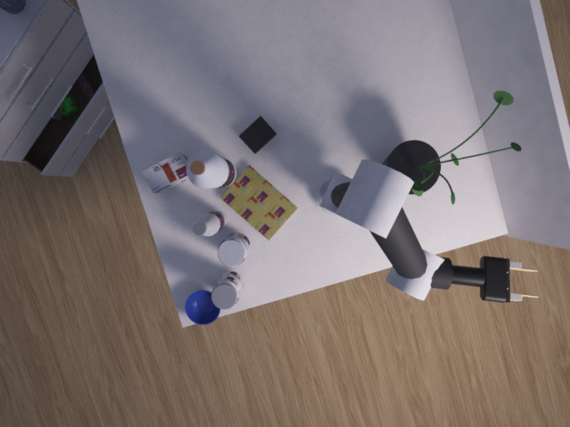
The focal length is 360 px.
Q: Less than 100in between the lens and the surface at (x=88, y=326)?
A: yes
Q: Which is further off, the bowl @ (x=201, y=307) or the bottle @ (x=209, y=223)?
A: bowl
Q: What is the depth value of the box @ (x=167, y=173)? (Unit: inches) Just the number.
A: 39.7
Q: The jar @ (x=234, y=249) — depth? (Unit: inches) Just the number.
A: 37.7
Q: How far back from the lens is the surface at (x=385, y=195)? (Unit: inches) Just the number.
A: 21.4
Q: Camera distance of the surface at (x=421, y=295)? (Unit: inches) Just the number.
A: 29.9
